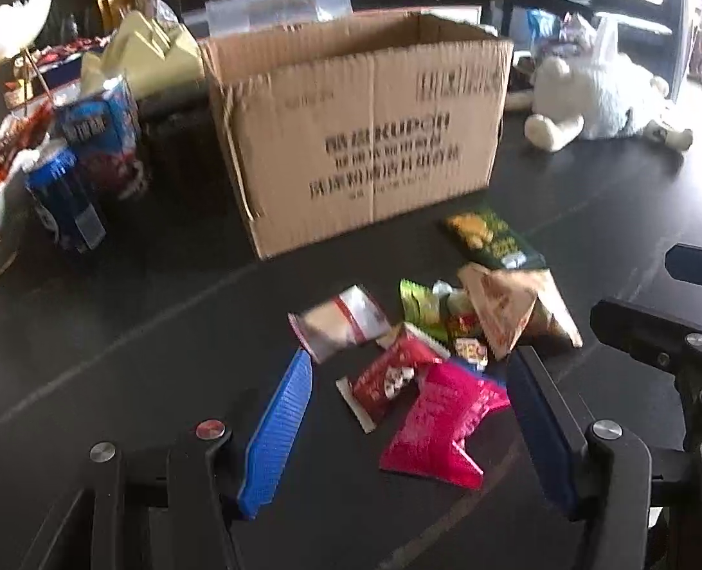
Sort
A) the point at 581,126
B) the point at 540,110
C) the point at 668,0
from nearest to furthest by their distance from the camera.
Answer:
1. the point at 581,126
2. the point at 540,110
3. the point at 668,0

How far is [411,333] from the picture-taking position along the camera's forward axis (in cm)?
23.5

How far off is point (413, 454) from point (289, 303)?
0.145 meters

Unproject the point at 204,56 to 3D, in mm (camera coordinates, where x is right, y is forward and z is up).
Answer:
(-126, 267, 180)

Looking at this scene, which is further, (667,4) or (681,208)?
(667,4)

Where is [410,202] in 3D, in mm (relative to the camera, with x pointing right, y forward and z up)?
(52, 339, 73)

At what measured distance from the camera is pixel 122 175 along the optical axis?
367mm

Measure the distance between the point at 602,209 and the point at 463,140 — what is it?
0.557 feet

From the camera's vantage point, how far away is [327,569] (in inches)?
6.66

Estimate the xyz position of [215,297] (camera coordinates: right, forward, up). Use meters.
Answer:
(-0.107, 0.298, -0.011)

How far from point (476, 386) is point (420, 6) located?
154.1 centimetres

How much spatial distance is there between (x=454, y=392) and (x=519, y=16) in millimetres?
2221

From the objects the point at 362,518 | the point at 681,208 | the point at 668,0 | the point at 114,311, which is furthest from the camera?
the point at 668,0

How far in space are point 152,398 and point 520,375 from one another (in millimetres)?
239

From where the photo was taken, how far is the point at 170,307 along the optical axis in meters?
0.294

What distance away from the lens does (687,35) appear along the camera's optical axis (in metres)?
1.208

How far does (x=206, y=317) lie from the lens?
285 millimetres

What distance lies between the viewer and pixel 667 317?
10.2 centimetres

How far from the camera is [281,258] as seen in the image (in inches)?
12.65

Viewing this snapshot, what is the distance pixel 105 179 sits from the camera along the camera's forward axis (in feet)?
1.169

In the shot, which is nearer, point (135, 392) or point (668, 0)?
point (135, 392)

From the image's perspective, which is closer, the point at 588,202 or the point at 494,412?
the point at 494,412

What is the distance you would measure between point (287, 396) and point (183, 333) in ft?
0.673
